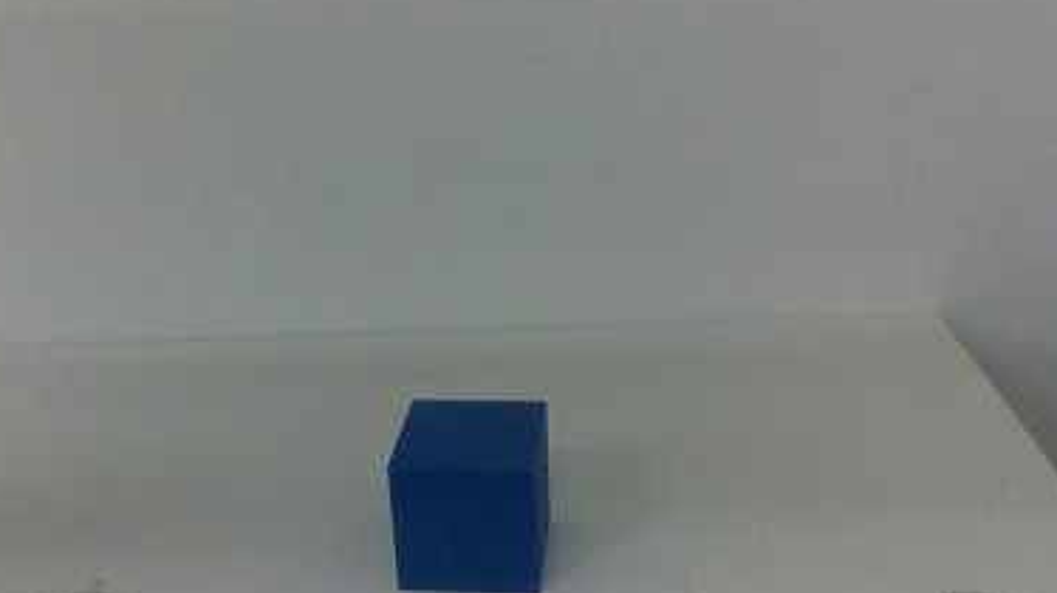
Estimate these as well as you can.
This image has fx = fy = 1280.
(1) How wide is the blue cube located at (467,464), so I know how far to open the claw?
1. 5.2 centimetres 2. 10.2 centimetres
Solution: 1. 5.2 centimetres
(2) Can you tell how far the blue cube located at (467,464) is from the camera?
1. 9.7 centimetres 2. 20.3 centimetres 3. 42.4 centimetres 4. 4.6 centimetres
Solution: 3. 42.4 centimetres
